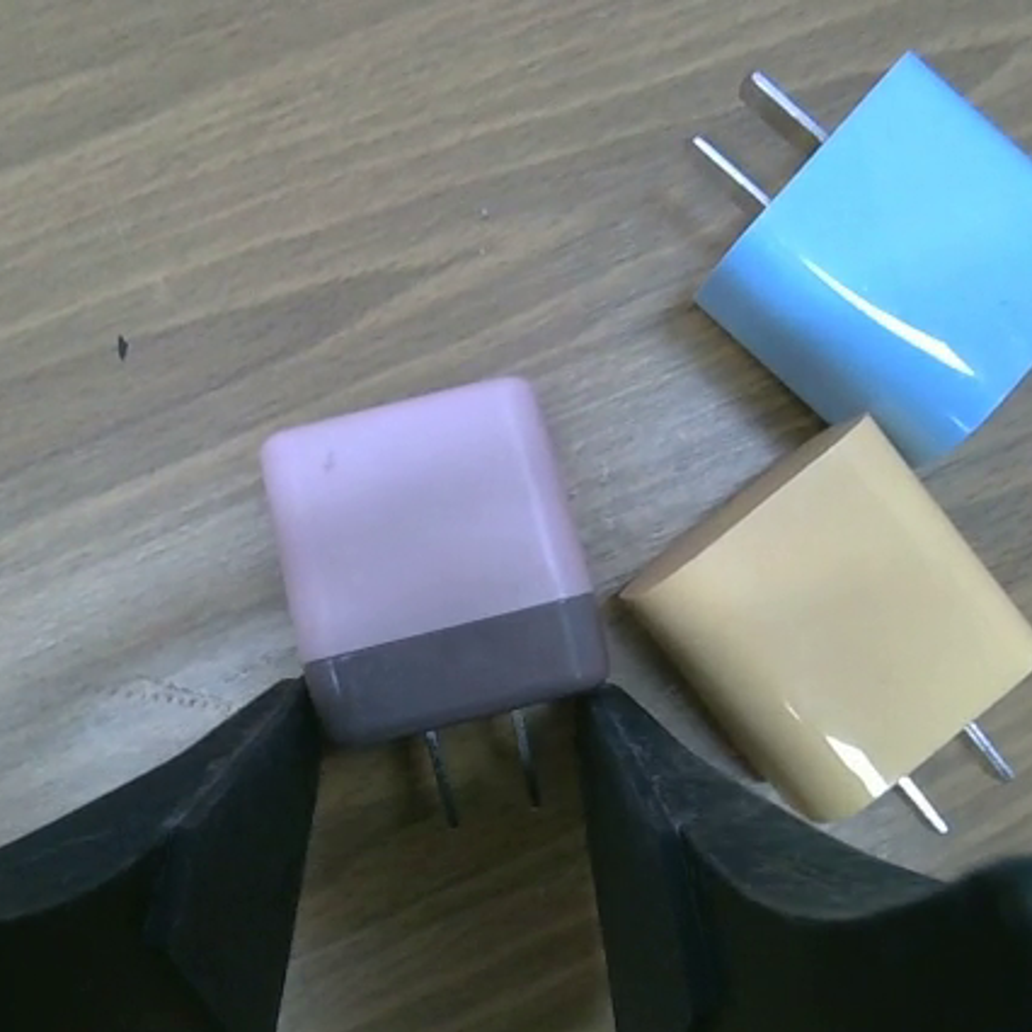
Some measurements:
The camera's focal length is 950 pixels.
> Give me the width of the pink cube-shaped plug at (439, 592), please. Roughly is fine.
The physical width of the pink cube-shaped plug at (439, 592) comes out to 39 mm.
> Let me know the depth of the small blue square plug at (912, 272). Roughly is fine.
The small blue square plug at (912, 272) lies at roughly 126 mm from the camera.
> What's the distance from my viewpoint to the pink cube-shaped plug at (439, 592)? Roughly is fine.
The pink cube-shaped plug at (439, 592) sits 126 mm from the camera.
